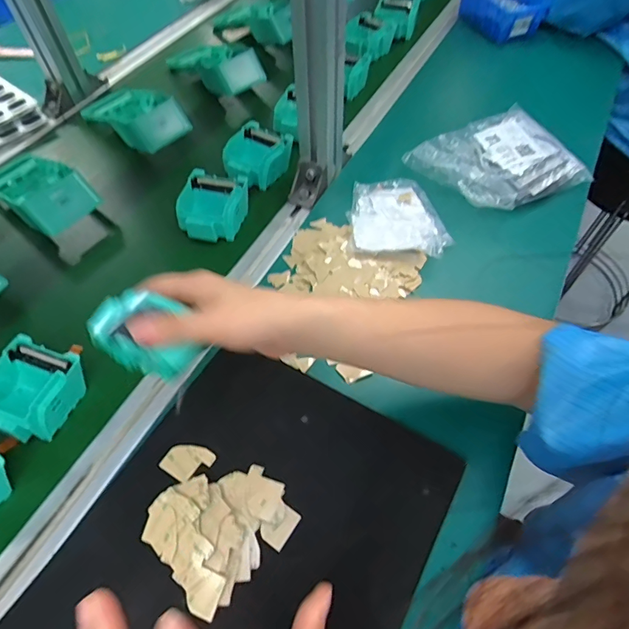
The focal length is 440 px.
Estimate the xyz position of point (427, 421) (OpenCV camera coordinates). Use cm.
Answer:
(10.1, 9.5, 38.8)

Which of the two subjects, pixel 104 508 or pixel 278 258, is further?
pixel 278 258

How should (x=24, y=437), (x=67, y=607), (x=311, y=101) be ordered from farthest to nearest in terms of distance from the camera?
(x=311, y=101), (x=24, y=437), (x=67, y=607)

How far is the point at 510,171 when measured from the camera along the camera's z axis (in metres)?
0.538

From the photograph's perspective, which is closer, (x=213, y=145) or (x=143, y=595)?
(x=143, y=595)

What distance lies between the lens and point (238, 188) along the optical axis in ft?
1.726

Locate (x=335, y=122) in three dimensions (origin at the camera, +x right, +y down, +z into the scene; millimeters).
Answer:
(24, -224, 508)

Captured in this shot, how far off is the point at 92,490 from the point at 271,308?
0.754 ft

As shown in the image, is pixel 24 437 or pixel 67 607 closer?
pixel 67 607

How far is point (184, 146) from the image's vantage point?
65.3 cm

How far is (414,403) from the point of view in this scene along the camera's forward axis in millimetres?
393

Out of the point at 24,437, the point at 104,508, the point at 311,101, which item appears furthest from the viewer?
the point at 311,101

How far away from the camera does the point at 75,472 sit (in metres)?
0.383

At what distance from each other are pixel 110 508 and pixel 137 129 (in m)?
0.470

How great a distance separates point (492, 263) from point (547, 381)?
0.837ft

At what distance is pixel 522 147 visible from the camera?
55.1 cm

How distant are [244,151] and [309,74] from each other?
5.97 inches

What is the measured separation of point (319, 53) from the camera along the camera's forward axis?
1.425 feet

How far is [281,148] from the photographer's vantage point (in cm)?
56.9

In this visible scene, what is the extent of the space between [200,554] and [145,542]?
0.155ft

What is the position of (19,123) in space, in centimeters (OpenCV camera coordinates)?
(-43.9, -28.5, 64.8)

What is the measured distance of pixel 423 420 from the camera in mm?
388
